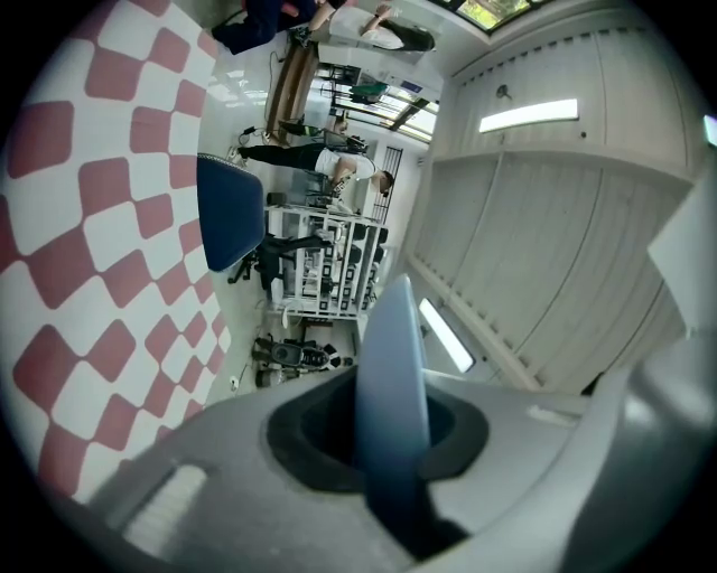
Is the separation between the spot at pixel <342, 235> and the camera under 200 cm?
no
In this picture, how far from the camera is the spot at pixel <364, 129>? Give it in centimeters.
Depth: 483.8 cm.
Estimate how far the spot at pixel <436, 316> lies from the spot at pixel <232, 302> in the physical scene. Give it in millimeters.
I'd say 2649 mm.
